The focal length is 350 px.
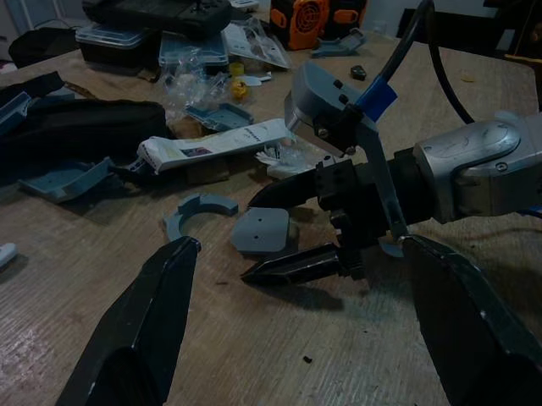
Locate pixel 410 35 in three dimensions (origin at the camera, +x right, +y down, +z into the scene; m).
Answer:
(0.073, -0.090, 0.187)

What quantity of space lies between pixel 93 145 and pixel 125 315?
0.964 ft

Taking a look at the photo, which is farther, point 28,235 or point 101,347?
point 28,235

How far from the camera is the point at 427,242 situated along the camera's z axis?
99 millimetres

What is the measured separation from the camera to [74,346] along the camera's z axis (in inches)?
8.32

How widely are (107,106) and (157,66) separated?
0.549 feet

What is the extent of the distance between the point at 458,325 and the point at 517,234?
0.964 feet

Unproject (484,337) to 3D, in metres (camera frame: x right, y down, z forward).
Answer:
(0.041, 0.027, 0.068)

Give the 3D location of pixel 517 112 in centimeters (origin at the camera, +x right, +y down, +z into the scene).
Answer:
(35.3, -13.2, 50.6)

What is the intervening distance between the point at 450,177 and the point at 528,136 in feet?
0.164

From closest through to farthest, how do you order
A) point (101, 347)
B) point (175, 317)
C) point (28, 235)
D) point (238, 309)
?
point (101, 347), point (175, 317), point (238, 309), point (28, 235)

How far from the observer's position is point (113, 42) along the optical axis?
0.469 meters

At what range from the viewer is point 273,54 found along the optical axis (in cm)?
57.1

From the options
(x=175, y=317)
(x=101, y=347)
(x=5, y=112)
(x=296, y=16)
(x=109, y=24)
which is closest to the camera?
(x=101, y=347)

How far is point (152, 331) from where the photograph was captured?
0.233ft

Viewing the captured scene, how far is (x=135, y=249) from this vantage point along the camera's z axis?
27.0 cm

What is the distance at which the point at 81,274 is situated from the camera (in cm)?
24.9

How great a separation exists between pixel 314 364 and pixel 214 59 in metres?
0.382

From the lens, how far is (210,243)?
0.281 meters

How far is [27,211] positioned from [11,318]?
4.07 inches

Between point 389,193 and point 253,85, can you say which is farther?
point 253,85

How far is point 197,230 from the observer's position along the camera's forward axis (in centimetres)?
28.9

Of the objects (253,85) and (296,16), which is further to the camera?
(296,16)
